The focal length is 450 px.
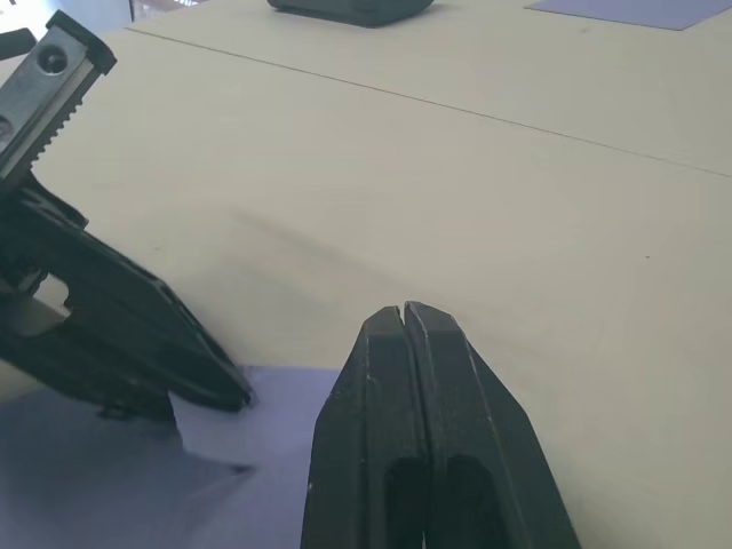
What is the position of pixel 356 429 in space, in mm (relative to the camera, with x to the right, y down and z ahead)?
(-1, 22, 61)

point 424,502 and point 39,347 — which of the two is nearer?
point 424,502

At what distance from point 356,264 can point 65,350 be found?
9.1 centimetres

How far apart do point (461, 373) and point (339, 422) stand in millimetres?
20

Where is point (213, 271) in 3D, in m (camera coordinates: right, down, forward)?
(-0.056, 0.000, 0.165)

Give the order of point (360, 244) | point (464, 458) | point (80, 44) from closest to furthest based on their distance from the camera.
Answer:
1. point (464, 458)
2. point (80, 44)
3. point (360, 244)

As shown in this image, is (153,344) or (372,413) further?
(153,344)

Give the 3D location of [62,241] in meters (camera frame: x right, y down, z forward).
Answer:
(-0.072, -0.007, 0.105)

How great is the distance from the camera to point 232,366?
11.9cm

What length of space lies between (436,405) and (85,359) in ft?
0.288

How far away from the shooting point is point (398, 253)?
6.50 inches

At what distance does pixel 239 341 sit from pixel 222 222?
0.070 m

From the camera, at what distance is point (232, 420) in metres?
0.112

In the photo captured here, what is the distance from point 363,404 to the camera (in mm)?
64

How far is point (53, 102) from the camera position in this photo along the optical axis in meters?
0.098

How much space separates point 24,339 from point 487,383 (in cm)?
10.2

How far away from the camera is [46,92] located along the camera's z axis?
97mm

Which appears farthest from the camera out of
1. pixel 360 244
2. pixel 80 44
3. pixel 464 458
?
pixel 360 244

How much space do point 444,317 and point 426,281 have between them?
7.0 centimetres

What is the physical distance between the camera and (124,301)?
4.18 inches

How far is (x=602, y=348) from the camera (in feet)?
0.417

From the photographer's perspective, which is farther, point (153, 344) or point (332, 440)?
point (153, 344)

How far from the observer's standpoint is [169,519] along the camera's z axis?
10.0cm
